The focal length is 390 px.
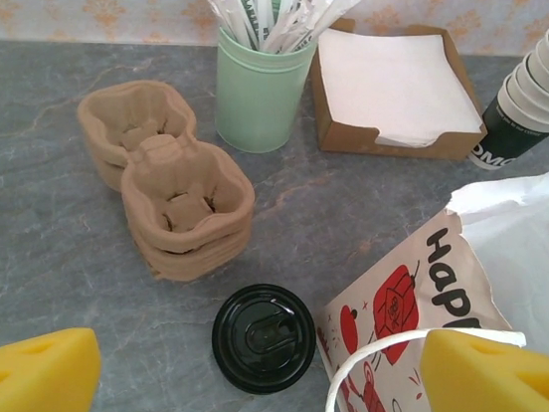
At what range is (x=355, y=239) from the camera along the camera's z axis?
0.468 metres

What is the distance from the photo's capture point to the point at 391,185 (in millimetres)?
515

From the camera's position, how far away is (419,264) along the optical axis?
0.681 ft

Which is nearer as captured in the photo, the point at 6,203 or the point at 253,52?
the point at 253,52

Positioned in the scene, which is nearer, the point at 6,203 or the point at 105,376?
the point at 105,376

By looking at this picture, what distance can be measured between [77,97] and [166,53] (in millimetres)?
148

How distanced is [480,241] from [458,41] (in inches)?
21.01

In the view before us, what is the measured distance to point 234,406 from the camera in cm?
36.1

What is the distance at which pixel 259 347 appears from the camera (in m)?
0.350

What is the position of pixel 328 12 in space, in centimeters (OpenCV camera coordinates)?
(5.1, -18.4, 37.2)

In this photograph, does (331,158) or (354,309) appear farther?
(331,158)

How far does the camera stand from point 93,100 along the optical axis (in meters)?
0.390

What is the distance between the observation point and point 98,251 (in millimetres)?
412

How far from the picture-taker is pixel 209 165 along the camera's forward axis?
0.375 meters

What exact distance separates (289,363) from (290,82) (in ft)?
0.917

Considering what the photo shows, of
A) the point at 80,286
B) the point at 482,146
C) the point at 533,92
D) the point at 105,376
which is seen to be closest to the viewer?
the point at 105,376

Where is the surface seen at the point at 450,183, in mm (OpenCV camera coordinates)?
(234, -30, 532)

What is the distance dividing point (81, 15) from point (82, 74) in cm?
9.6

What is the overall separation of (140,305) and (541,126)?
1.605 ft

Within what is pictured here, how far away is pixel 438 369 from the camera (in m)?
0.089

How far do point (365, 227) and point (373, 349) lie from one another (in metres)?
0.314

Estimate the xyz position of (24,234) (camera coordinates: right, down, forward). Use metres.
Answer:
(-0.271, 0.031, 0.408)

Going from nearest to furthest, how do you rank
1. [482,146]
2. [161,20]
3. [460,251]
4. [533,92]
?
[460,251] < [533,92] < [482,146] < [161,20]
